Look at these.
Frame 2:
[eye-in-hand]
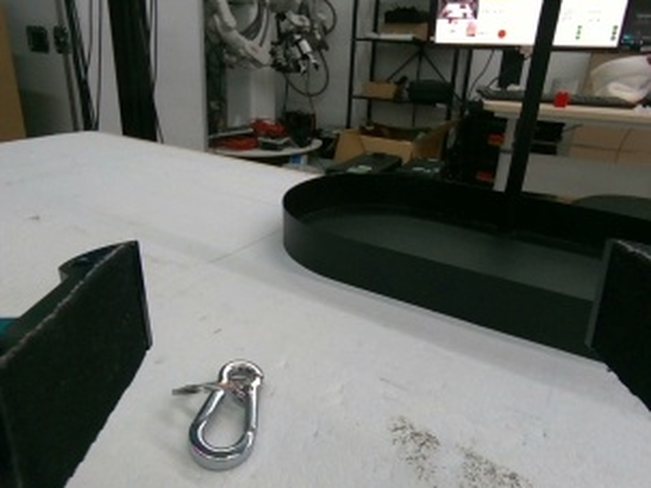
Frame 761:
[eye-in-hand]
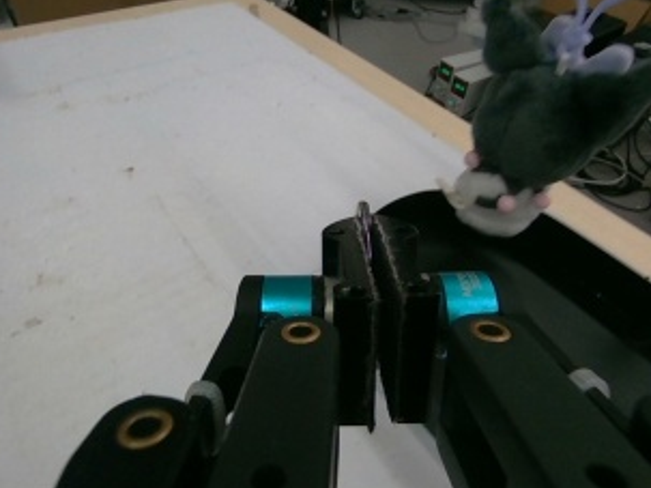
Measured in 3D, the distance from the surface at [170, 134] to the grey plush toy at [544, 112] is 0.3 m.
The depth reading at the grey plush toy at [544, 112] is 0.2 m.
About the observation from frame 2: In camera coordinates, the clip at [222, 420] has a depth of 0.2 m.
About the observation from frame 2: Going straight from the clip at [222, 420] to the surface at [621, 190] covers 1.9 m.
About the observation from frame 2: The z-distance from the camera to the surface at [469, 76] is 3.0 m.
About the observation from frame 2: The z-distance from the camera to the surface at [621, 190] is 1.7 m.
